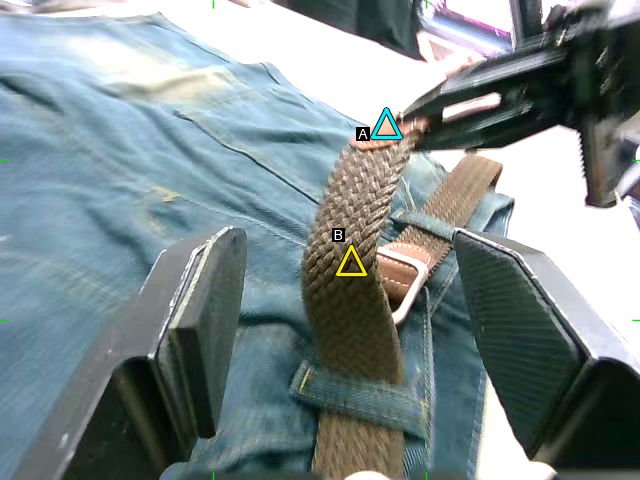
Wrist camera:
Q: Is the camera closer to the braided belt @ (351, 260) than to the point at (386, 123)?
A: Yes
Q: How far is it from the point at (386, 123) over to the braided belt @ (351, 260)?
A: Approximately 6.5 cm
